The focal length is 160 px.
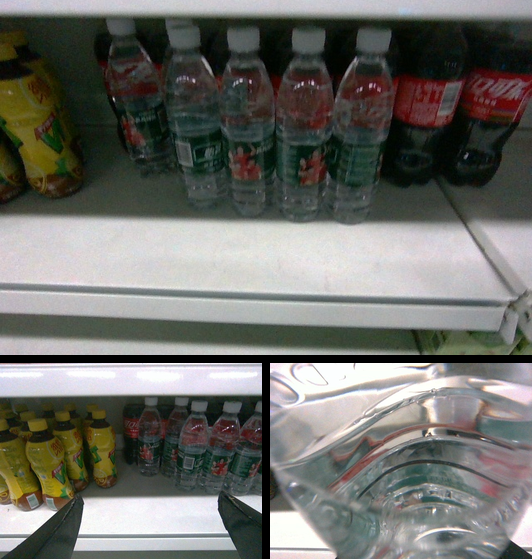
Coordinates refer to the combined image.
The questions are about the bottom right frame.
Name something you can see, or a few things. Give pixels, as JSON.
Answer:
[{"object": "water bottle", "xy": [405, 485]}]

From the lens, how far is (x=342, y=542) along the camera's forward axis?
15.2 centimetres
